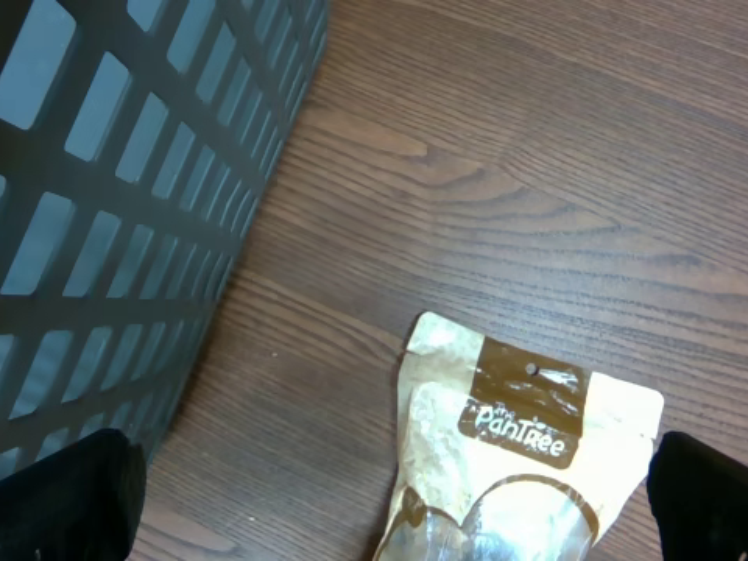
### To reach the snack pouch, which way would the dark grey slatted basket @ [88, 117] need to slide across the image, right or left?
right

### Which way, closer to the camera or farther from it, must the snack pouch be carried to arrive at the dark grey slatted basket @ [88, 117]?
closer

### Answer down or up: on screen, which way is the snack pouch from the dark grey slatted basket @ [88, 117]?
down

